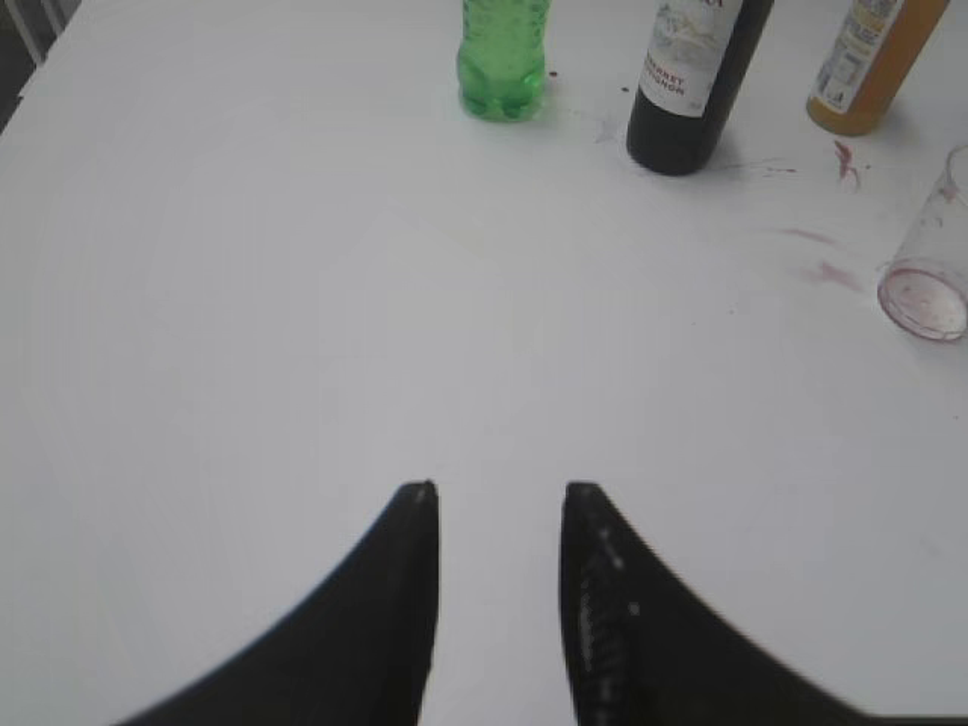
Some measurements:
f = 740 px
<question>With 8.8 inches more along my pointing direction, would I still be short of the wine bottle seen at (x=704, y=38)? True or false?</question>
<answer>True</answer>
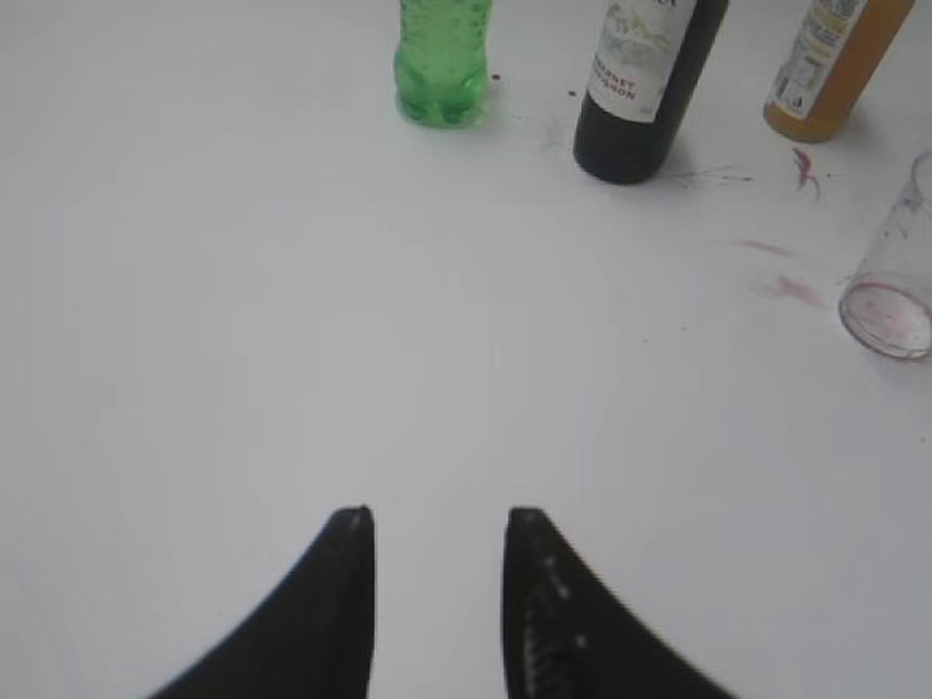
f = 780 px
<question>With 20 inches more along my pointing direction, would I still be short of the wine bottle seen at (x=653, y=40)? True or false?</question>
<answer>False</answer>
